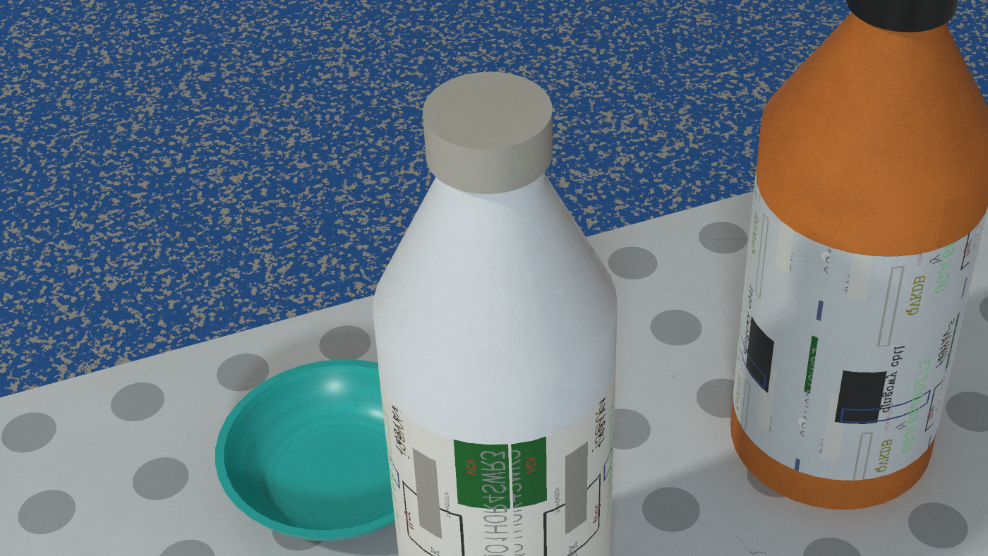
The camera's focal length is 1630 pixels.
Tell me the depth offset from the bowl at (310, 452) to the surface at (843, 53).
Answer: -10.9cm
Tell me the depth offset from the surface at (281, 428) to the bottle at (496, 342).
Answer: -17.5cm
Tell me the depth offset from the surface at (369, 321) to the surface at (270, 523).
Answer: -9.5cm
